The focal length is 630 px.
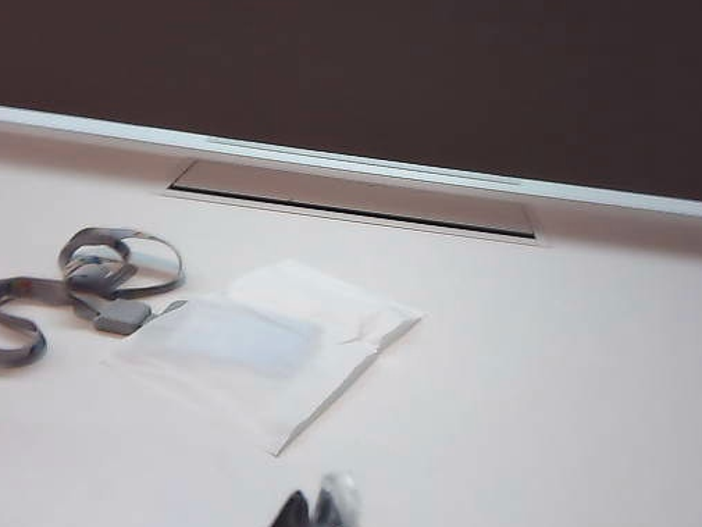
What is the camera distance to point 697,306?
0.53 meters

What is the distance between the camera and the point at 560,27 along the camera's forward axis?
2.121ft

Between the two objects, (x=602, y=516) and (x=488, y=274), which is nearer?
(x=602, y=516)

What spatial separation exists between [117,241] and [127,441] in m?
0.19

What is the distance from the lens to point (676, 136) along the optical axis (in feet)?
2.27

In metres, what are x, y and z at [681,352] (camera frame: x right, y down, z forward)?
(0.246, 0.066, 0.465)

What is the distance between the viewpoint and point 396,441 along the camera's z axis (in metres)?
0.35

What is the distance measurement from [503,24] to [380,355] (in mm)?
410

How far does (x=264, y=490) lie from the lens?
0.31 meters

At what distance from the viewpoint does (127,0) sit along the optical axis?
0.68 m

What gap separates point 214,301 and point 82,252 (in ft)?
0.37

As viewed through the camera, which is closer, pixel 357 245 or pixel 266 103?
pixel 357 245

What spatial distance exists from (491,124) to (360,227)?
0.701 feet

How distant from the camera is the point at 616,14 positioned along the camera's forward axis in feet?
2.09

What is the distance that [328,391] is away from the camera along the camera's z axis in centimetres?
37.9

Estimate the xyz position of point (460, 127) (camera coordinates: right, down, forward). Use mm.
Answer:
(124, -154, 707)

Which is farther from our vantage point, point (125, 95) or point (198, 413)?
point (125, 95)

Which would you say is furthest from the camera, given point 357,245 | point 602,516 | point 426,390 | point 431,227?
point 431,227

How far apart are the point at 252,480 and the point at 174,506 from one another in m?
0.04

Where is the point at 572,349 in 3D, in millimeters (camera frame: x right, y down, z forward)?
(159, 62, 451)

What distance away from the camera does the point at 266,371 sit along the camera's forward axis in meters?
0.39

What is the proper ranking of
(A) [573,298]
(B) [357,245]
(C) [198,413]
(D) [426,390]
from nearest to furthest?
(C) [198,413]
(D) [426,390]
(A) [573,298]
(B) [357,245]

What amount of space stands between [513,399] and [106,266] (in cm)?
29.0
